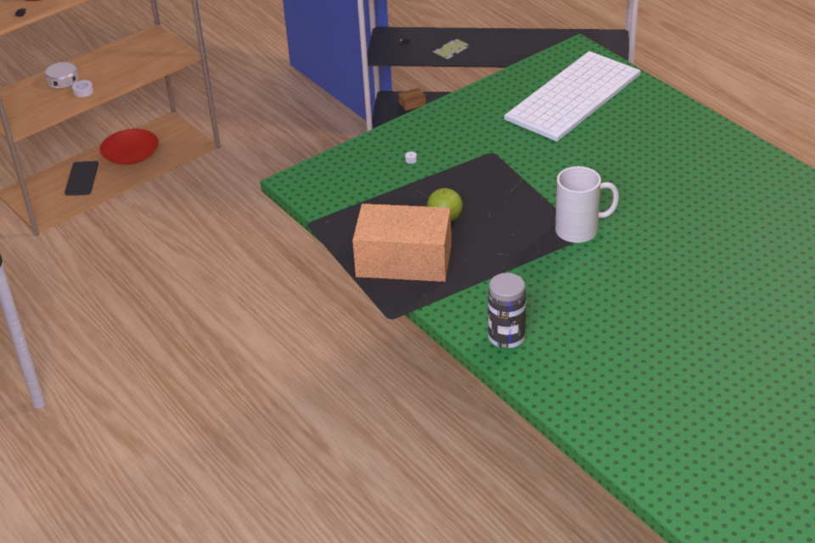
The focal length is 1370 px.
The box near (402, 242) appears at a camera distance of 7.7 ft.
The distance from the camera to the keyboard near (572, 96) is 9.2 ft.
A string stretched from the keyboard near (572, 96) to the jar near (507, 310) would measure 2.5 ft.
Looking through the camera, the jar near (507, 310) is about 7.2 ft away.
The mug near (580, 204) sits 7.9 ft from the camera.
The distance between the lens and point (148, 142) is 12.9 ft.
